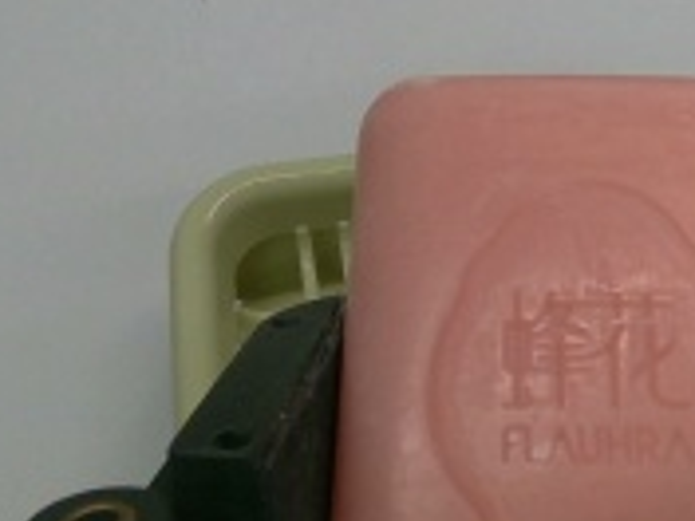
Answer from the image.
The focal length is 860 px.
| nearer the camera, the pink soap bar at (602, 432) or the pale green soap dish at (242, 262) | The pink soap bar. |
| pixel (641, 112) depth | 8.7 centimetres. |
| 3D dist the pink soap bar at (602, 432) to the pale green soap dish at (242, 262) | 11.6 centimetres. |
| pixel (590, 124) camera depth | 8.8 centimetres. |
